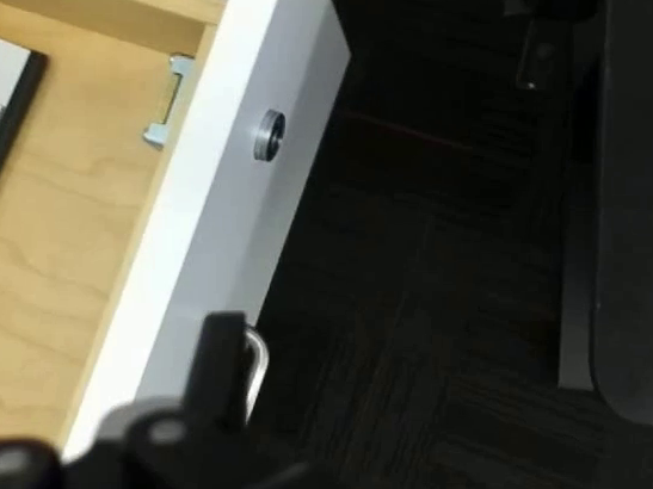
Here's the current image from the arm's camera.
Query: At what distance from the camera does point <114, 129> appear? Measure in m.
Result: ~0.441 metres
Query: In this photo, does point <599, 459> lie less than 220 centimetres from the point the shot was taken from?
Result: yes
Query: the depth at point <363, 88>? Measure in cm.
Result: ~112.1 centimetres
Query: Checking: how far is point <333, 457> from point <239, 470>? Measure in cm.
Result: ~99.4 centimetres
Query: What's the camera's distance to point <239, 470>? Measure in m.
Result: ~0.104 metres
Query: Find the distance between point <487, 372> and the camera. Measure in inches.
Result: ~41.7 inches
